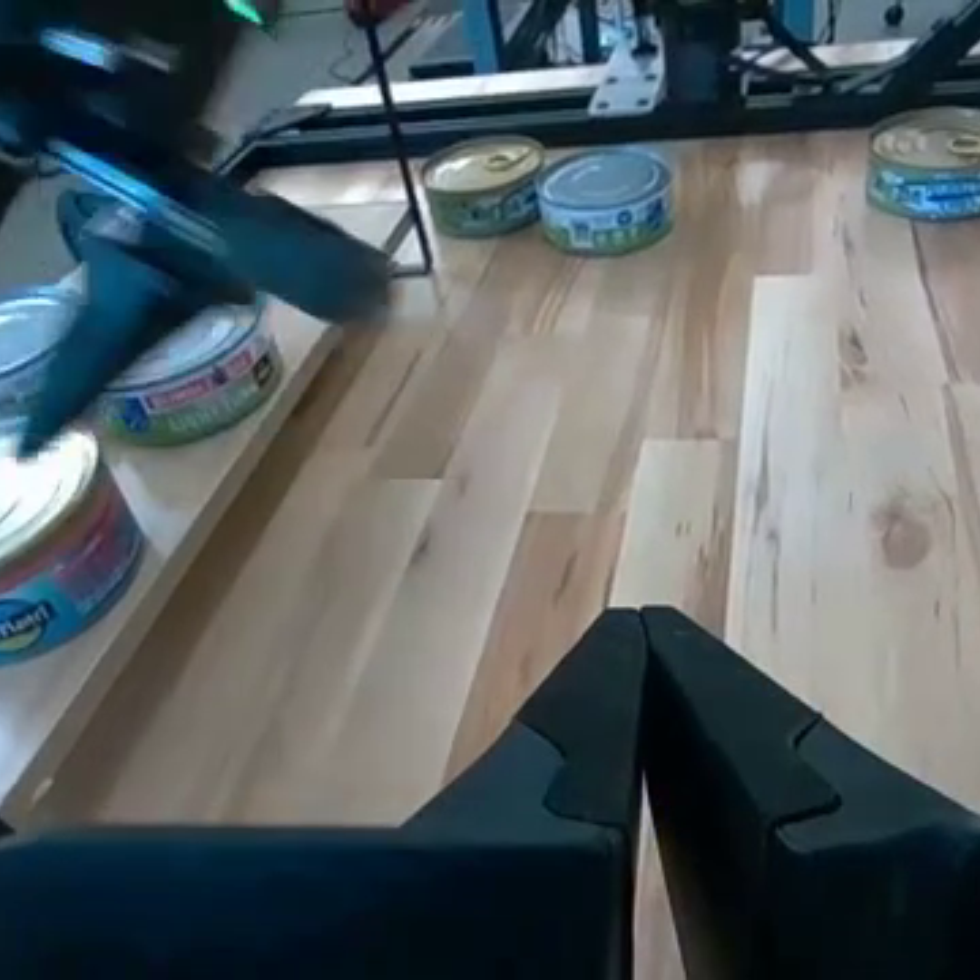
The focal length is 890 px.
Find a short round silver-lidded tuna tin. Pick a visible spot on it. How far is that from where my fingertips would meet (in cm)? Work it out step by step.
Where the fingertips would meet: at (648, 652), depth ≈ 11.0 cm
Short round silver-lidded tuna tin: at (605, 189), depth ≈ 53.1 cm
Forward = object depth − fingertip depth = 53.1 − 11.0 = 42.1 cm
Right of the fingertips ≈ 1.3 cm
Down from the fingertips ≈ -20.5 cm
Straight-line distance = √(forward² + right² + down²) = √(42.1² + 1.3² + (-20.5)²) = 46.8 cm
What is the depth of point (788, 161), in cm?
59.5
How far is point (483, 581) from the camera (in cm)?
35.2
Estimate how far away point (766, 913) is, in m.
0.061
